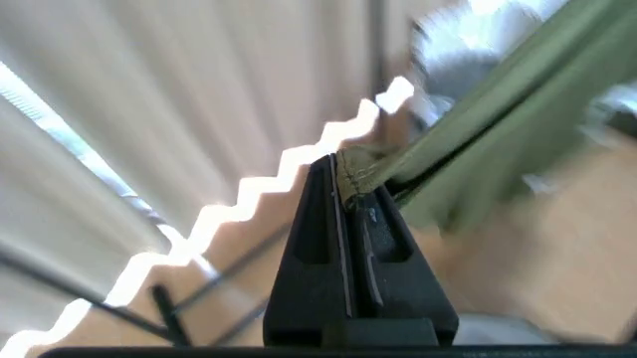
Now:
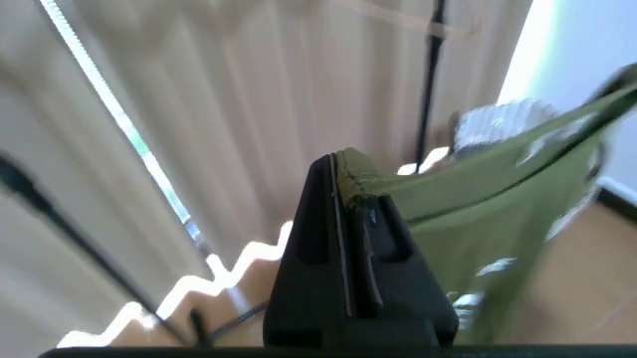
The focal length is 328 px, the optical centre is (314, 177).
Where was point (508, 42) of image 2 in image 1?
out of view
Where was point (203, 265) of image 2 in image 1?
[158, 238]
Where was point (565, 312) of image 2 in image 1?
[548, 228]
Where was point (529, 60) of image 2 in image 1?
out of view
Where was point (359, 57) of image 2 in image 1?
out of view
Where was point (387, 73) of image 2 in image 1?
out of view
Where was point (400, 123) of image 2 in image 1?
[355, 48]
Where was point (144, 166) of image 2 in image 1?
[41, 127]
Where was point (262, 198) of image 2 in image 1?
[208, 153]
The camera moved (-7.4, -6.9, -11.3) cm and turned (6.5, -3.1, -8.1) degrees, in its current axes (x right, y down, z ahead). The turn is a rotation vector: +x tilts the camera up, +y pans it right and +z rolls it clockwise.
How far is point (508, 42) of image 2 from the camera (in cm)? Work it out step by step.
In image 1: out of view, so can't triangulate
Depth ≈ 120.4 cm
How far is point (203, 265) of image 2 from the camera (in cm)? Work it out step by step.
In image 1: (158, 238)
Lens distortion: small
With the camera's turn undone = (158, 238) rotated by (-6.5, 3.1, 8.1) degrees = (166, 254)
Parallax in x = 166 − 203 = -37 px
Pixels from centre = 166 − 314 = -148 px
Depth = (focal length × move right − pixels from centre × move ahead) ÷ parallax = (328 × (-7.4) − (-148) × (-11.3)) ÷ (-37) = (-2427.2 − 1672.4) ÷ (-37) = -4099.6 ÷ (-37) = 110.8 cm
